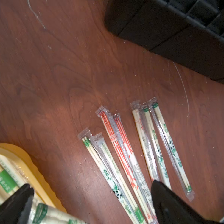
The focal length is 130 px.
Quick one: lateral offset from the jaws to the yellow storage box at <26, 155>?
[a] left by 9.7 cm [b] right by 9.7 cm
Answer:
a
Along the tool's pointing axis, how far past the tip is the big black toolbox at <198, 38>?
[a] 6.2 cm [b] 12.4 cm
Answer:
b
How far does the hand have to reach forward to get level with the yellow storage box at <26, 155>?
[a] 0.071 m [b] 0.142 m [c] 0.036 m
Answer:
a
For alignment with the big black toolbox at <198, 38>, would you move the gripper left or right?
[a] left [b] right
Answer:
b
